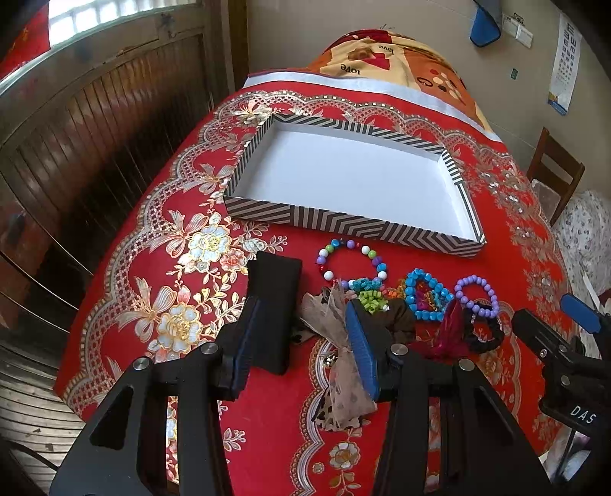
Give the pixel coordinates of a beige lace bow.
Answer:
(338, 343)

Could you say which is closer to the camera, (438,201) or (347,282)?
(347,282)

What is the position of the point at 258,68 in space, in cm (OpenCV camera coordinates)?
(-16.7, -68.9, 68.5)

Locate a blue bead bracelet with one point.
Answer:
[427, 295]

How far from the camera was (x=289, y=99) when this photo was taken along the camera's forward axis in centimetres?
43.2

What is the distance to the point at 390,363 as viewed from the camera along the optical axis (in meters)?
0.072

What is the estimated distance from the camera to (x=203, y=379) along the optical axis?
6.1 cm

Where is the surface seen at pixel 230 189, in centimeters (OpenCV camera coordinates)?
(-8.4, -7.1, 26.1)

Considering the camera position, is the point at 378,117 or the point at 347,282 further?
the point at 378,117

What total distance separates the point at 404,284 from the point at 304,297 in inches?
4.40

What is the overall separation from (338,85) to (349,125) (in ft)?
0.592

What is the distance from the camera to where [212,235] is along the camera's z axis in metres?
0.263

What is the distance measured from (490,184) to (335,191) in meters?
0.367

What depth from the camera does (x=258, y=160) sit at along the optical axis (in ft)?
1.085

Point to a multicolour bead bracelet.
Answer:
(349,263)

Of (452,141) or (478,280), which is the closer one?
(478,280)

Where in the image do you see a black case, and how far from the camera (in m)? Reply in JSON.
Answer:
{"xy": [272, 313], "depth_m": 0.189}

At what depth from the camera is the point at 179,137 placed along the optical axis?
0.520m

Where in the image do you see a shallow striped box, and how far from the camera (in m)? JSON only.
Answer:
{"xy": [345, 225], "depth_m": 0.250}

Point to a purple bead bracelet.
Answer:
(477, 295)

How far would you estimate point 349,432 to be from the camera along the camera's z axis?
158 millimetres

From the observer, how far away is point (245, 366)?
0.256 ft

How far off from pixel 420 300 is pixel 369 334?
17.0 centimetres
